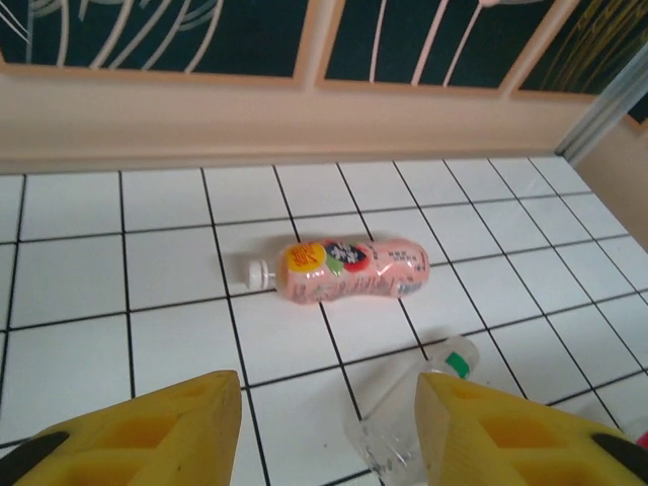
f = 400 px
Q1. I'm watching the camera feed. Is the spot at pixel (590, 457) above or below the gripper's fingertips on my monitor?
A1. Below.

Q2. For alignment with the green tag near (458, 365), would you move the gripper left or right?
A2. Right.

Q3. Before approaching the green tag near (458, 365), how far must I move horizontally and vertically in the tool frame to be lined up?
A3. 134 mm right, then 214 mm down.

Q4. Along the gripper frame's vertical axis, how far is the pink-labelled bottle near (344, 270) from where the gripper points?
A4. 137 mm down.

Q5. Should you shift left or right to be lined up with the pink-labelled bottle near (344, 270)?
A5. Right.

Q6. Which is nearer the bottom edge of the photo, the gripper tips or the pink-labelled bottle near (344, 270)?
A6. The gripper tips.

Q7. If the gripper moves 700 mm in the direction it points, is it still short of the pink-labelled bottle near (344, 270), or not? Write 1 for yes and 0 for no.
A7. 0

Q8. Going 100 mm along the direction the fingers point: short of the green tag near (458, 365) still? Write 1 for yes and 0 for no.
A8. 1

